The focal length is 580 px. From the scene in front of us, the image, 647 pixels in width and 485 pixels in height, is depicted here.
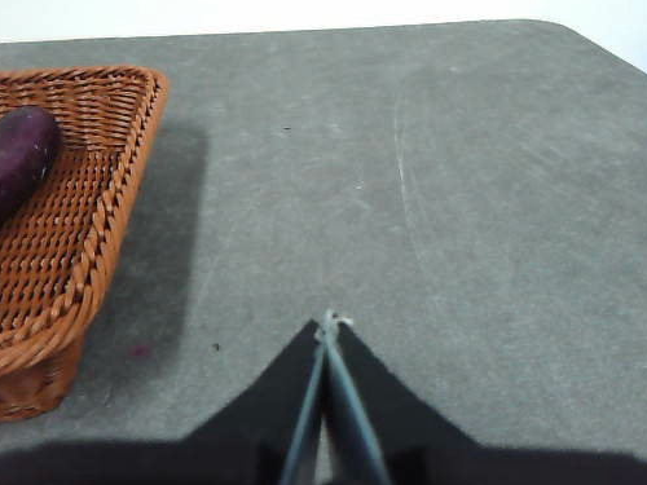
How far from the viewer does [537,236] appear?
0.362 meters

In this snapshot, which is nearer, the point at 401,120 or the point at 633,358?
the point at 633,358

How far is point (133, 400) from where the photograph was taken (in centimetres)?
26.6

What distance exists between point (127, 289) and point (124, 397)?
7.4cm

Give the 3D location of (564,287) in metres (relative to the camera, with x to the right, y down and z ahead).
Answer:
(0.134, 0.025, 0.324)

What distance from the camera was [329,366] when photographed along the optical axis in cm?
11.0

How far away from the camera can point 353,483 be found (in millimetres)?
75

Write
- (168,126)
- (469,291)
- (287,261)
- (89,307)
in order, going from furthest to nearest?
(168,126)
(287,261)
(469,291)
(89,307)

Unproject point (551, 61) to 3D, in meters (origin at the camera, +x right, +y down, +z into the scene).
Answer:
(0.246, -0.196, 0.621)

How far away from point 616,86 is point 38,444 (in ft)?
1.844

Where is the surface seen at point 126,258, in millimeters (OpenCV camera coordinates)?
(-116, 9, 347)

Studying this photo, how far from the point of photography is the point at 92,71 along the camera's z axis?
415mm

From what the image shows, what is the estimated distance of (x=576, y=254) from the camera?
1.140 feet

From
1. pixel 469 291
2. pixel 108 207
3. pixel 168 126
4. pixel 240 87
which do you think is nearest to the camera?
pixel 108 207

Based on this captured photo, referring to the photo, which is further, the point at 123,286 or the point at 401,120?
the point at 401,120

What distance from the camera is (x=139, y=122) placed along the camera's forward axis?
35.4cm

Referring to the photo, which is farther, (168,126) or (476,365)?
(168,126)

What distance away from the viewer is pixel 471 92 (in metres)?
0.551

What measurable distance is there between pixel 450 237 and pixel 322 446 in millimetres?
170

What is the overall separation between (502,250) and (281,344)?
0.150 m

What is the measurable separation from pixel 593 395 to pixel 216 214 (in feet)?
0.794

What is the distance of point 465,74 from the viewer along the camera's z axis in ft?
1.938

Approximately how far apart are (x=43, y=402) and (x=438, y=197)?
265 millimetres
